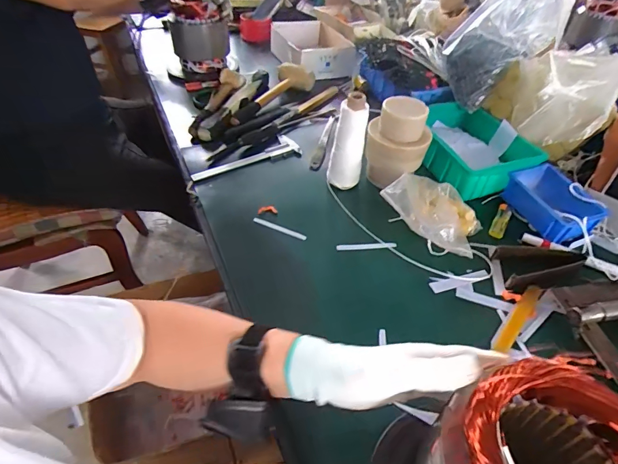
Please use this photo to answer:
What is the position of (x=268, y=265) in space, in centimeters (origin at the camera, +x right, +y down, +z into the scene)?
(-6.6, 5.5, 63.1)

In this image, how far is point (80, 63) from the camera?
93.2 centimetres

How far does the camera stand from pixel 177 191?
3.520 ft

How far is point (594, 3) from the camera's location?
1172mm

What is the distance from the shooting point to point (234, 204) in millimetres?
686

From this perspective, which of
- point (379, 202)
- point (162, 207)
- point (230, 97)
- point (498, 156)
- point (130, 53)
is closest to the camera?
point (379, 202)

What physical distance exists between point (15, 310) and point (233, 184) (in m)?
0.481

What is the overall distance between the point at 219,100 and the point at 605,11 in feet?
3.875

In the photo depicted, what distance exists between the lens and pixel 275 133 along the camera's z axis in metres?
0.848

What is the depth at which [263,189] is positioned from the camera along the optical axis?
718 millimetres

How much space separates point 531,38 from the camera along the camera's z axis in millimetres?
793

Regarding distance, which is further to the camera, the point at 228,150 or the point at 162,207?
the point at 162,207

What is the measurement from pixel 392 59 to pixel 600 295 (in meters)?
0.611

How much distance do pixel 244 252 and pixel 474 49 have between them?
0.617 meters

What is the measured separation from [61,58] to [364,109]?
2.522 feet

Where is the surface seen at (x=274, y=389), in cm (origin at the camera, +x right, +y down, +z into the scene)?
(-3.3, 15.0, 36.8)

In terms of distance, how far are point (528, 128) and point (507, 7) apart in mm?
236

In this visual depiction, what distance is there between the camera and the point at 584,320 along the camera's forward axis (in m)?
0.498

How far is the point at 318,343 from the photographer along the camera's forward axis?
35.6 cm

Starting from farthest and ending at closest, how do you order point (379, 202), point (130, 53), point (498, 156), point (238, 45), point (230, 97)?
point (130, 53) → point (238, 45) → point (230, 97) → point (498, 156) → point (379, 202)

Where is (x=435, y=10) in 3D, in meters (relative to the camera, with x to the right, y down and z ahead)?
(0.378, -0.662, 1.156)

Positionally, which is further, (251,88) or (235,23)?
(235,23)
